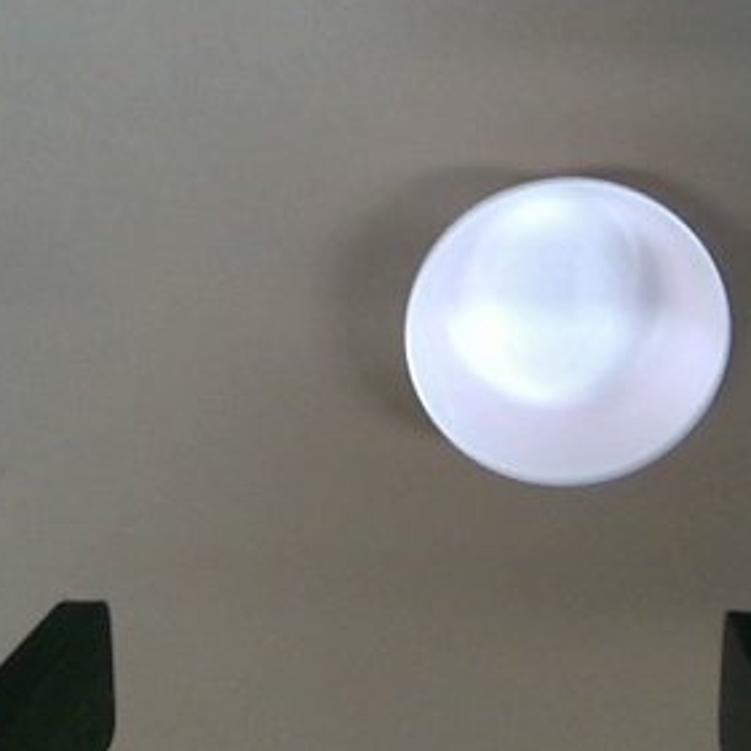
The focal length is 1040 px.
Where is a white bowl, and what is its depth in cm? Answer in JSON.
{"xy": [567, 319], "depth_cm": 41.6}
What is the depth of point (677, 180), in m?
0.409
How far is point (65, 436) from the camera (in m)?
0.433
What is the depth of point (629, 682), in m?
0.472
